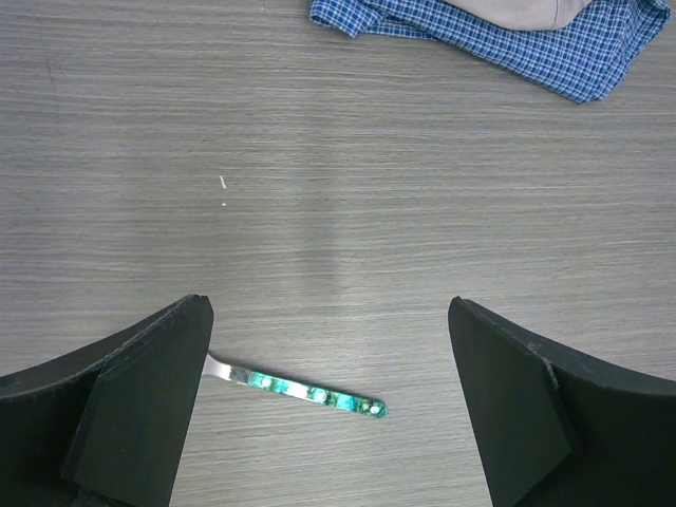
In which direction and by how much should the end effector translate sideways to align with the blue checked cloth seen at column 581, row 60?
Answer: Best guess: 212 mm right.
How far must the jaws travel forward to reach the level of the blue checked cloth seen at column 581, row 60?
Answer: Roughly 268 mm.
